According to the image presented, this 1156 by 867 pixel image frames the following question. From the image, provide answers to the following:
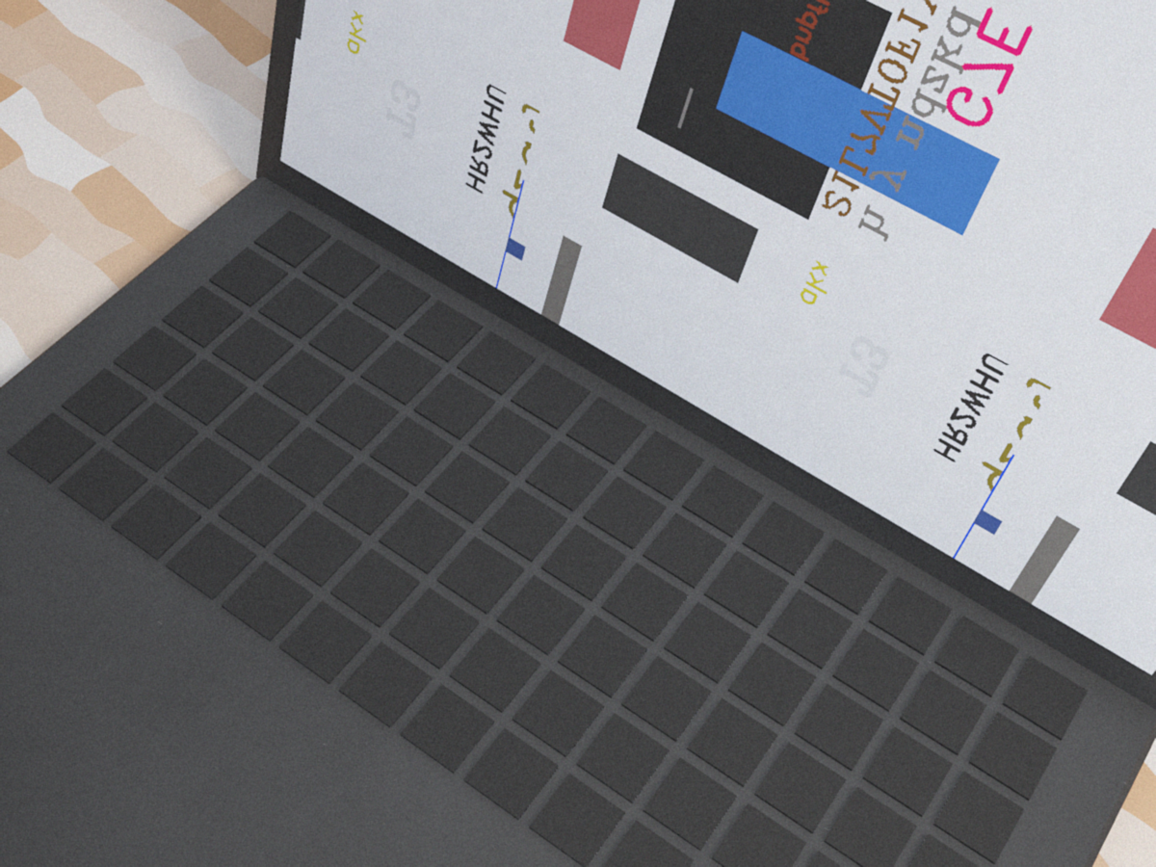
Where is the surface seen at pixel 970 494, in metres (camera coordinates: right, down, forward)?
(0.098, 0.015, 0.358)

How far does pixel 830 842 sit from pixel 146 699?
0.541 ft

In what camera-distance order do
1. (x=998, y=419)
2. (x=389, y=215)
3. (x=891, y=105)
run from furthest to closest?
(x=389, y=215)
(x=998, y=419)
(x=891, y=105)

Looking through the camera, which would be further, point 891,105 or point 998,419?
point 998,419

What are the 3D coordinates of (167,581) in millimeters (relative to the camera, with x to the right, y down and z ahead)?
(-103, 37, 360)

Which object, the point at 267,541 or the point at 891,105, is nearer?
the point at 891,105

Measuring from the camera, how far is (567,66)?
36.5cm

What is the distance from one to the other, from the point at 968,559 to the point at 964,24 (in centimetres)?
13.5

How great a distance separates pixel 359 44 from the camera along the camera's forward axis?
0.398 metres

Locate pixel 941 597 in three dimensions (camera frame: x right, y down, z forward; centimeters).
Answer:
(9.4, 4.3, 37.2)

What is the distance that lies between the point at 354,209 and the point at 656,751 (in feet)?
0.614

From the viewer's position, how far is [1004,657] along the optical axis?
0.362 m

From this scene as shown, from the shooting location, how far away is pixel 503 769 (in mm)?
337

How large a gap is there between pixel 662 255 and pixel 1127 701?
6.41 inches

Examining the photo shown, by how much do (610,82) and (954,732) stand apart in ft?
0.597

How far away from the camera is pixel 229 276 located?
41.7cm

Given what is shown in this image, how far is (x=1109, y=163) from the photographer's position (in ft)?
0.995

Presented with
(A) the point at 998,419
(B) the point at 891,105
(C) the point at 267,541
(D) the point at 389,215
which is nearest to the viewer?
(B) the point at 891,105

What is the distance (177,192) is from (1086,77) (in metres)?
0.279

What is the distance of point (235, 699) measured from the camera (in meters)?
0.343

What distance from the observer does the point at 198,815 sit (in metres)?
0.327

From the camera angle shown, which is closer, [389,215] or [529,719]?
[529,719]

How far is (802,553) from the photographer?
0.376m
